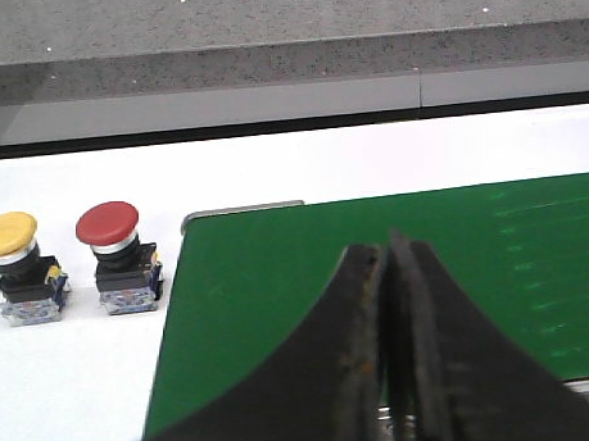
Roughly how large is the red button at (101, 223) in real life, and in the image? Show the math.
Actual span ≈ 3.8 cm
Endpoints: (77, 223), (136, 223)
Span in the image = 136 − 77 = 59 px
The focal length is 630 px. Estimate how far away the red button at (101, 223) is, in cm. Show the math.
Depth = focal length × actual span ÷ span in the image = 630 × 3.8 ÷ 59 = 40.6 cm
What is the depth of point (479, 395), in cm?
6.8
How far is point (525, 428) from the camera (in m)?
0.062
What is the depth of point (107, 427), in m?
0.372
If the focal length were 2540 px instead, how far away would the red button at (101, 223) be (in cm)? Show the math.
Depth = focal length × actual span ÷ span in the image = 2540 × 3.8 ÷ 59 = 163.6 cm
